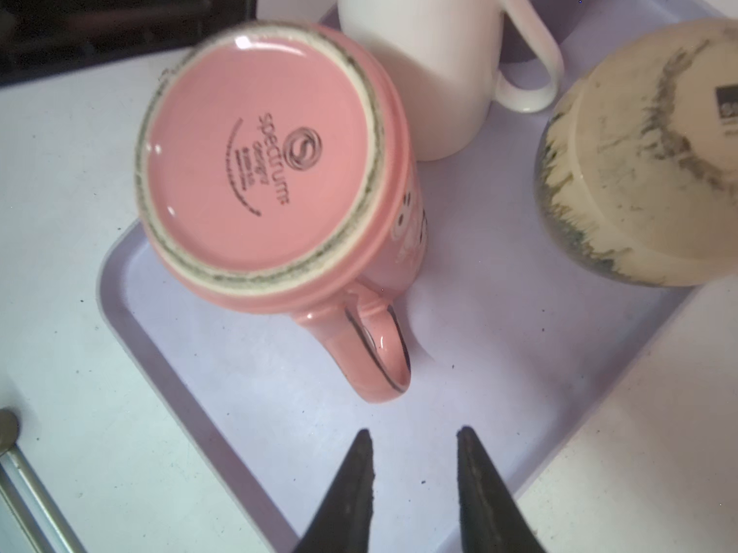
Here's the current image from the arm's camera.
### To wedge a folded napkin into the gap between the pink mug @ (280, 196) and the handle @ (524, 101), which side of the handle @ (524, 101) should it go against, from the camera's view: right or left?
left

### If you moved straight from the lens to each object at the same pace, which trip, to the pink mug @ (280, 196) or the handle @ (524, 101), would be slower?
the handle

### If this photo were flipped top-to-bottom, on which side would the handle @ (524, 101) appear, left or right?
right

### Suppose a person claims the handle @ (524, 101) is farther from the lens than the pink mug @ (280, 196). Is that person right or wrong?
right

